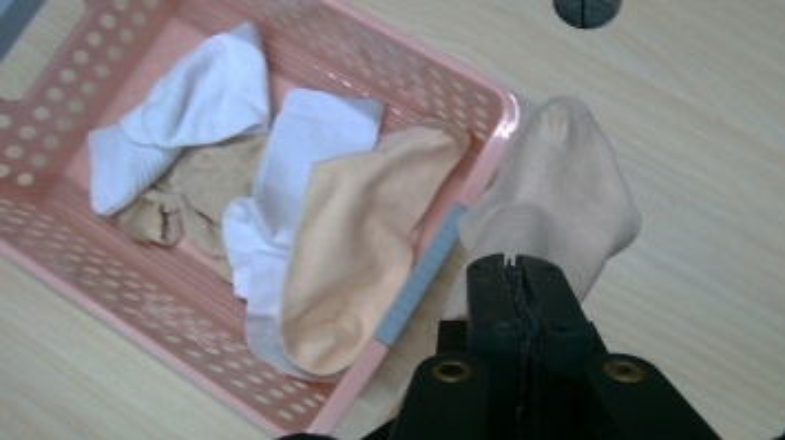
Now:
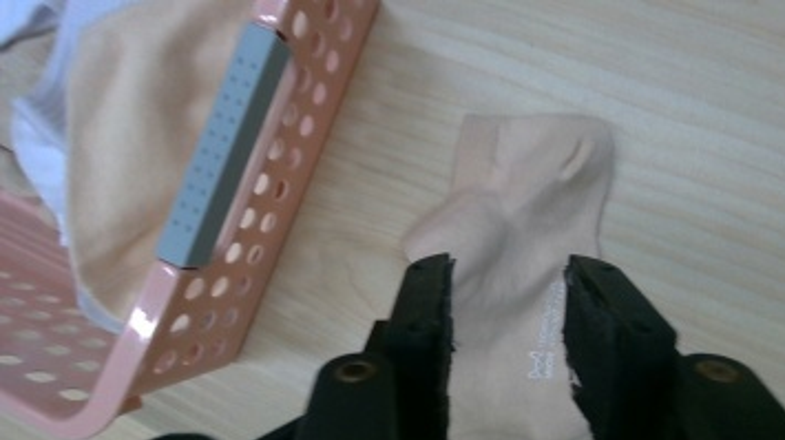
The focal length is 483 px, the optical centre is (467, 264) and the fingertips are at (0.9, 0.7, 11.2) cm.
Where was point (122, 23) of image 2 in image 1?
[343, 166]
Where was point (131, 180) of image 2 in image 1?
[327, 268]
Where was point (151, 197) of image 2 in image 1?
[333, 280]
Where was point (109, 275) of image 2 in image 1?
[295, 330]
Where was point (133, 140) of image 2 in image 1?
[334, 242]
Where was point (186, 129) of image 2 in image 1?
[361, 234]
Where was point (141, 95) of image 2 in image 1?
[346, 214]
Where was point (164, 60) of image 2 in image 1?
[363, 193]
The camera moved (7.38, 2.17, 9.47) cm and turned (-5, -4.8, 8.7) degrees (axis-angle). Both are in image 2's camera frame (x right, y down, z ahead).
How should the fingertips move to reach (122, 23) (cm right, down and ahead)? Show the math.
In image 1: (343, 166)
Lens distortion: small
Corrected for the turn = (343, 166) rotated by (5, 4.8, -8.7) degrees = (367, 141)
Disparity in x = 367 - 122 = 245 px
Pixels from centre = 367 - 467 = -100 px
Depth = (focal length * move right - pixels from centre * move ahead) / disparity = (483 * 7.38 - (-100) * 9.47) / 245 = (3564.54 - (-947)) / 245 = 4511.54 / 245 = 18.4 cm
Right of the camera: about -13.3 cm
Down from the camera: about -9.3 cm
Offset = (right, down, depth) - fingertips = (-13.3, -9.3, 18.4) - (0.9, 0.7, 11.2) = (-14.2, -10.0, 7.2) cm
Would the fingertips close on that exact spot? no
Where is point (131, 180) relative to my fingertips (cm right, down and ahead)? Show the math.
In image 1: (327, 268)
Lens distortion: small
Corrected for the turn = (327, 268) rotated by (5, 4.8, -8.7) degrees = (369, 244)
Disparity in x = 369 - 131 = 238 px
Pixels from centre = 369 - 467 = -98 px
Depth = (focal length * move right - pixels from centre * move ahead) / disparity = (483 * 7.38 - (-98) * 9.47) / 238 = (3564.54 - (-928.06)) / 238 = 4492.6 / 238 = 18.9 cm
Right of the camera: about -13.3 cm
Down from the camera: about -3.4 cm
Offset = (right, down, depth) - fingertips = (-13.3, -3.4, 18.9) - (0.9, 0.7, 11.2) = (-14.2, -4.1, 7.7) cm
Would the fingertips close on that exact spot? no
